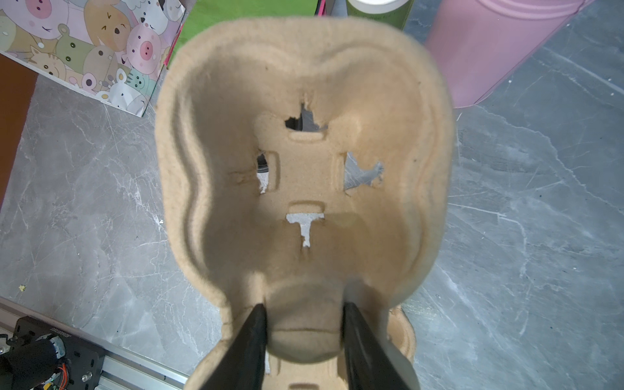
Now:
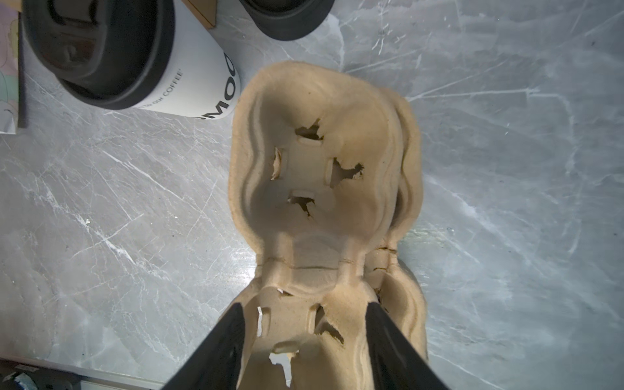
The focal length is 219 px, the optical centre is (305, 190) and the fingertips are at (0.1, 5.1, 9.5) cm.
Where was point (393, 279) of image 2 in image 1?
[396, 319]
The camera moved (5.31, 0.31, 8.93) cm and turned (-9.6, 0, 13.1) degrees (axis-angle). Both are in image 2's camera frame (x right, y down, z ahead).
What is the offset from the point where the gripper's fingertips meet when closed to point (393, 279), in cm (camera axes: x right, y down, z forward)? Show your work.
In image 1: (396, 319)
Lens distortion: small, but non-square pixels can throw off triangulation
Estimated depth ≈ 14.9 cm
Right of the camera ≈ 6.0 cm
Down from the camera ≈ 5.7 cm
From the fingertips = (right, down, depth) − fingertips = (6.0, 5.7, 14.9) − (0.1, 5.1, 9.5) = (5.9, 0.6, 5.4) cm
Is that point where the fingertips would close? no
